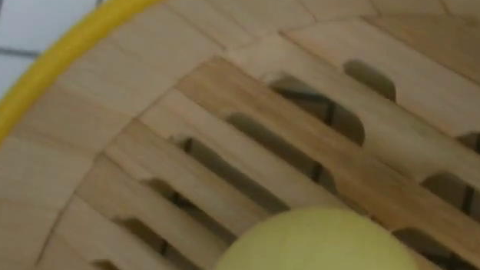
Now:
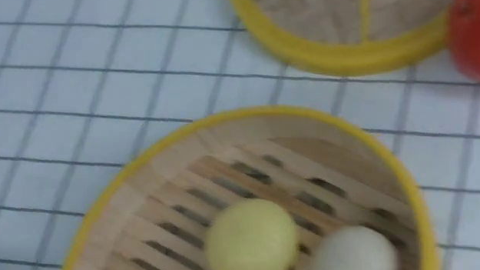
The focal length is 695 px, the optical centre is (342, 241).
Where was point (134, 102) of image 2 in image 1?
out of view
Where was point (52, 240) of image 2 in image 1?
out of view
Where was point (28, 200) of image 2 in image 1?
out of view
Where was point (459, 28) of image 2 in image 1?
out of view
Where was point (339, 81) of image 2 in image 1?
out of view
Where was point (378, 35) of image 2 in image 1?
out of view
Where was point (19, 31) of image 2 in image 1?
out of view
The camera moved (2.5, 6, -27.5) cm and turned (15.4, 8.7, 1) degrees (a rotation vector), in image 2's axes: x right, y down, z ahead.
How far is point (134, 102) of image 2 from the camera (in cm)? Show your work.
Match in image 1: out of view, so can't triangulate
Depth by eye ≈ 54.2 cm
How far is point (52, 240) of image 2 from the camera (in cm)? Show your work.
Match in image 1: out of view, so can't triangulate
Depth by eye ≈ 51.5 cm
